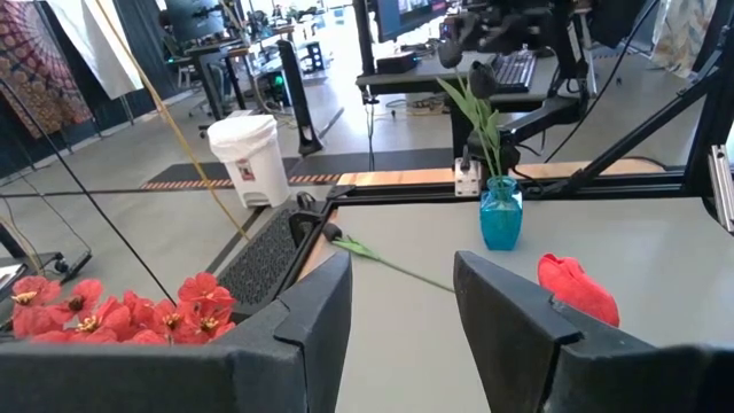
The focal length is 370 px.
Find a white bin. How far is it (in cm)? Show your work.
Location: (243, 137)
Edge pixels: (239, 117), (257, 206)
Apparent span = sqrt((257 - 239)^2 + (206 - 117)^2) = 91 px
Physical span: about 62.6 cm
Depth = focal length * physical span / apparent span = 370 * 62.6 / 91 = 254.5 cm
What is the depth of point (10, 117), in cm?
361.6
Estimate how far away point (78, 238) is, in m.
2.67
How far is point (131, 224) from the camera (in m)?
2.75
